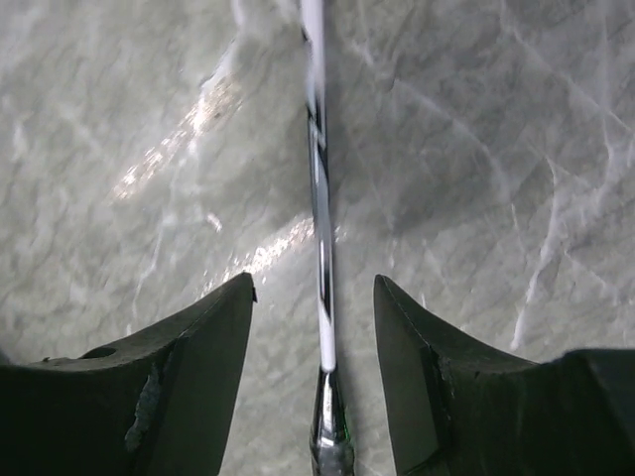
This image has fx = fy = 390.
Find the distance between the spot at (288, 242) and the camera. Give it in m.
0.173 m.
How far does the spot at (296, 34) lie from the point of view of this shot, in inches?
5.2 in.
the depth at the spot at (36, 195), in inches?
6.7 in.
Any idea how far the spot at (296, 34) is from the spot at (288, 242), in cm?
8.2 cm.
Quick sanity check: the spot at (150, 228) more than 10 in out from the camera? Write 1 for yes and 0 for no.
0
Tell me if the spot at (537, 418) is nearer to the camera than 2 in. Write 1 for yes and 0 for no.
1
